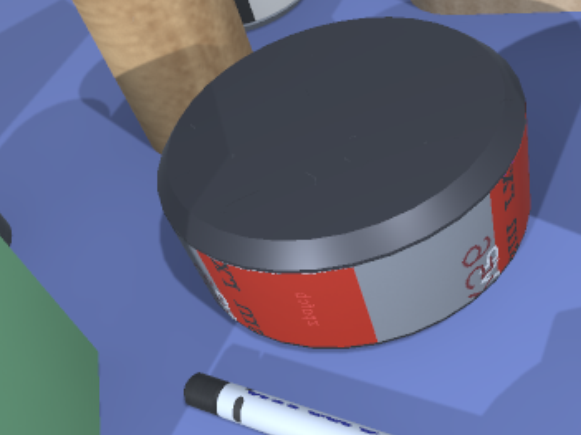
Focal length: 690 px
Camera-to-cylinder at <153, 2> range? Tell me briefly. The cylinder at <153, 2> sits 0.183 metres from the camera.
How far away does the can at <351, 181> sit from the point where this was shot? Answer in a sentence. From the lens, the can at <351, 181> is about 0.138 metres away.
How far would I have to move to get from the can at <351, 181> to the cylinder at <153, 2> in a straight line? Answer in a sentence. The Euclidean distance from the can at <351, 181> to the cylinder at <153, 2> measures 0.081 metres.
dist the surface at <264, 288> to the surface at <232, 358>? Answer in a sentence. Between the surface at <264, 288> and the surface at <232, 358>, the distance is 0.029 metres.
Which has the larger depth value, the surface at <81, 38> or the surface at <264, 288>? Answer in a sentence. Looking at the surface at <81, 38> and the surface at <264, 288>, the one further back is the surface at <81, 38>.
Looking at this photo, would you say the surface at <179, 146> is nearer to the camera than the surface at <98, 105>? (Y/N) Y
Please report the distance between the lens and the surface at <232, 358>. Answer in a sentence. Measured from the camera, the surface at <232, 358> is 0.160 metres away.
